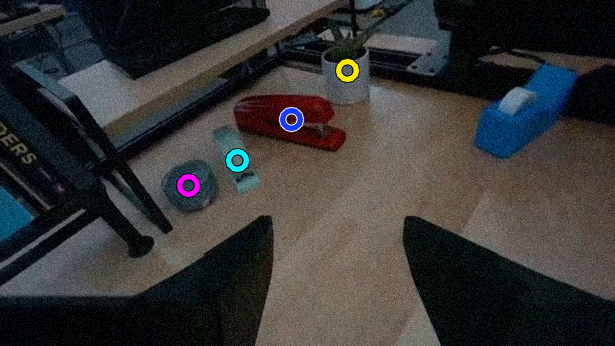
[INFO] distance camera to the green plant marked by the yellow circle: 46.7 centimetres
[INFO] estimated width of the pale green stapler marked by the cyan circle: 3.0 centimetres
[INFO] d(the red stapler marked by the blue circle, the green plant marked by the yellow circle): 12.0 centimetres
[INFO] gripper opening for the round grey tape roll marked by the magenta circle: 6.0 centimetres
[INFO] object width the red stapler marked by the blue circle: 6.8 centimetres
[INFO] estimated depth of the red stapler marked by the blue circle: 43.3 centimetres
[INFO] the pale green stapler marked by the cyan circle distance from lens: 37.8 centimetres
